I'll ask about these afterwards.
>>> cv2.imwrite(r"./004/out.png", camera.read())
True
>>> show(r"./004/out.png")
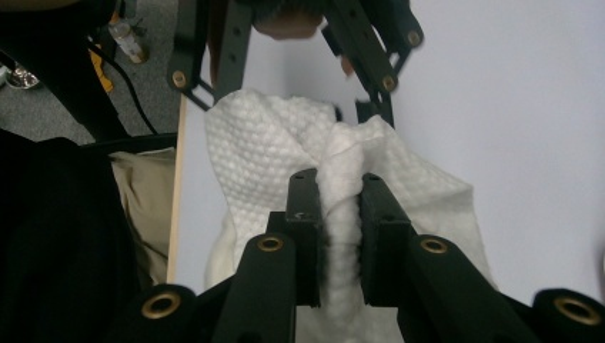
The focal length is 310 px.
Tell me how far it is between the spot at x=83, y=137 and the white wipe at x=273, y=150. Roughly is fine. I get 119 centimeters.
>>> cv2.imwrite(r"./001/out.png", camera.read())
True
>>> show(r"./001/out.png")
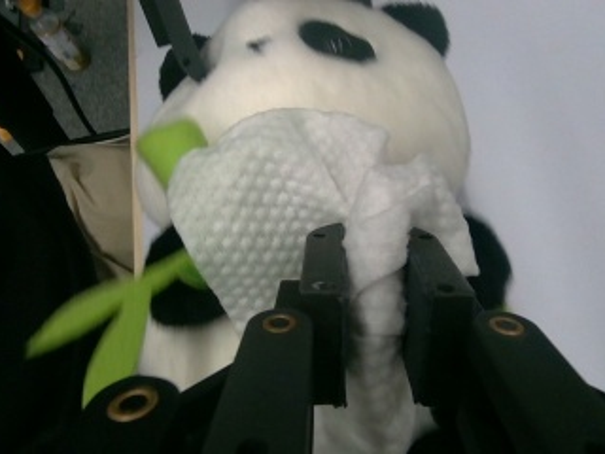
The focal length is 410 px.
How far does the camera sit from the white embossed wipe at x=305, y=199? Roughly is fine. I'd say 11 centimeters.
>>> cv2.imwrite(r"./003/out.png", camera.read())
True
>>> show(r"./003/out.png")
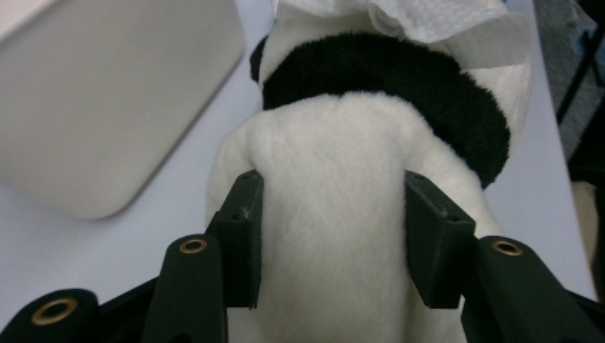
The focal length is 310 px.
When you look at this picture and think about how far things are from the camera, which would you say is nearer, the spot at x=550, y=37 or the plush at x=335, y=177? The plush at x=335, y=177 is nearer the lens.
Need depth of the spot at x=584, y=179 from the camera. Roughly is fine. 40 centimeters from the camera.
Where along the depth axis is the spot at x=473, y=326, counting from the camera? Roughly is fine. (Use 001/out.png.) 7 centimeters or so.
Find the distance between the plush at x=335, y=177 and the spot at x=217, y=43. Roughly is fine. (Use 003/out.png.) Roughly 26 centimeters.
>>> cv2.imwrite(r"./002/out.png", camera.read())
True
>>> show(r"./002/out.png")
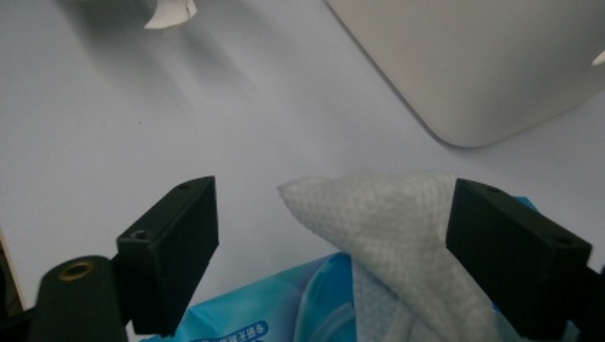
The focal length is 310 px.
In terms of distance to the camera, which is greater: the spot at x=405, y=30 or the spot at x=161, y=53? The more distant is the spot at x=161, y=53.
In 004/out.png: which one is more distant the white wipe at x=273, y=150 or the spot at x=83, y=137 The spot at x=83, y=137, I'd say.
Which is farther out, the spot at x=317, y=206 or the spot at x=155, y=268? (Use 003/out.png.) Probably the spot at x=155, y=268.
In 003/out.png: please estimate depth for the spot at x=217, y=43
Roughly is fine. I'd estimate 30 centimeters.
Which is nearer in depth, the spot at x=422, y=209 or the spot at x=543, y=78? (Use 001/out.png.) Should be the spot at x=422, y=209.
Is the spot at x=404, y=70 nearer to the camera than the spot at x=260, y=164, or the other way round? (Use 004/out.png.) The closer one is the spot at x=260, y=164.
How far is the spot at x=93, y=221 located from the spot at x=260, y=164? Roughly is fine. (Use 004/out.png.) Around 29 centimeters, point to point.
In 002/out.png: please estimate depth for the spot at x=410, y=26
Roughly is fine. It's roughly 22 centimeters from the lens.
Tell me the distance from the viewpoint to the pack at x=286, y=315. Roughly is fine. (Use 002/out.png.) Roughly 14 centimeters.
